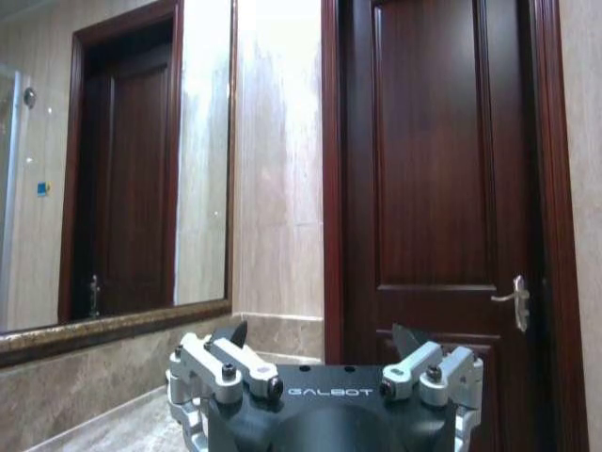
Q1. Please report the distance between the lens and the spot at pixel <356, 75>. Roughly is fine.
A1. around 136 centimeters

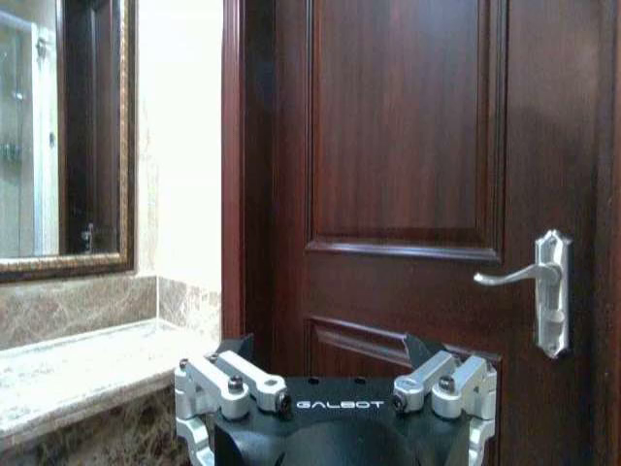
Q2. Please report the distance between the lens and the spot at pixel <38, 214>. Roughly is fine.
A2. around 174 centimeters

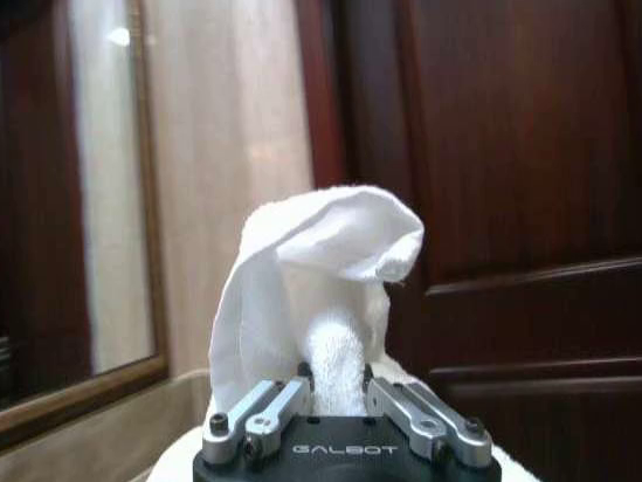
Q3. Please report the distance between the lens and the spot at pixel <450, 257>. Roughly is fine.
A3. around 85 centimeters

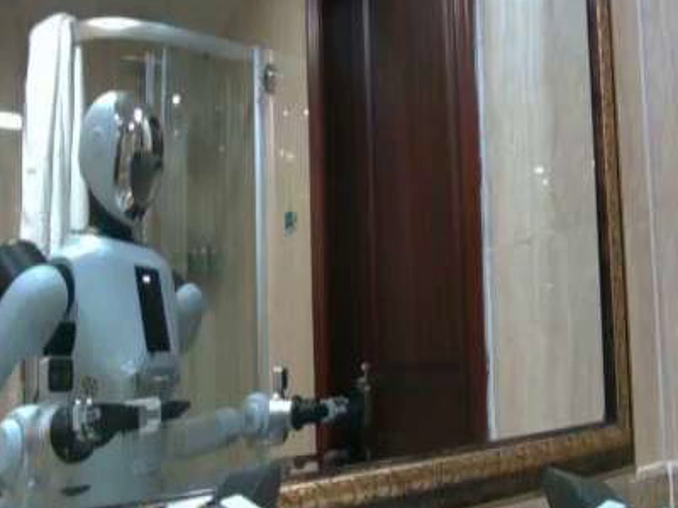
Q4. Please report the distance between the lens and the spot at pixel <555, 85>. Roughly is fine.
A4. around 96 centimeters

